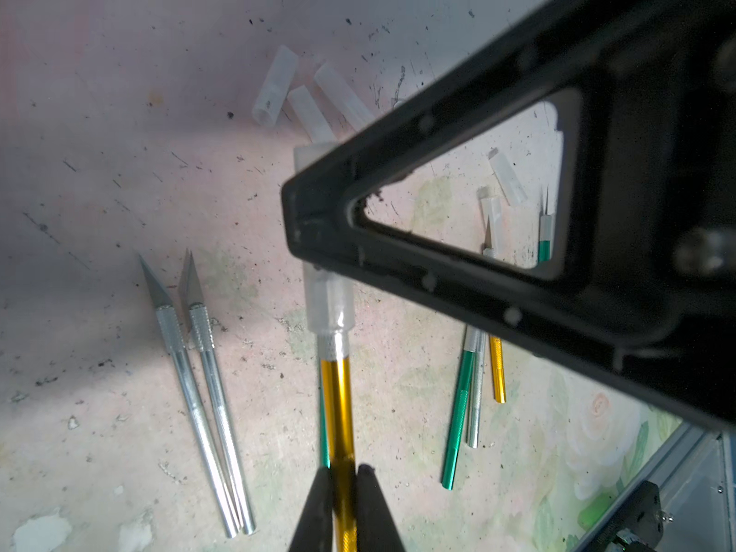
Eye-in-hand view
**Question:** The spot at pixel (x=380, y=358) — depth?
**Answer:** Around 19.7 centimeters.

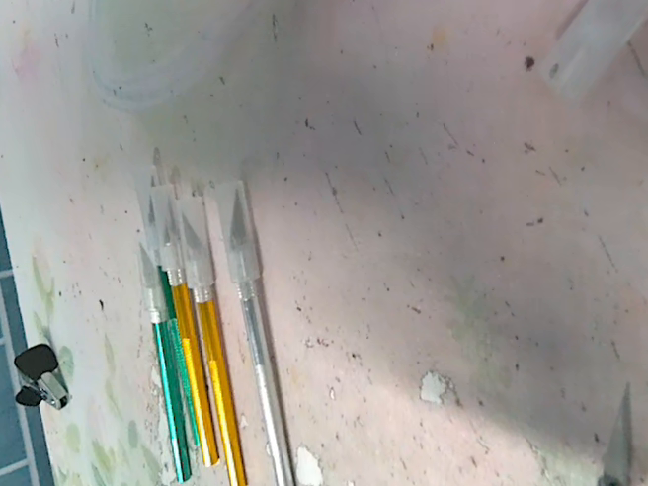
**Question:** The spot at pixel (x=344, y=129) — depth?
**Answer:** Around 22.9 centimeters.

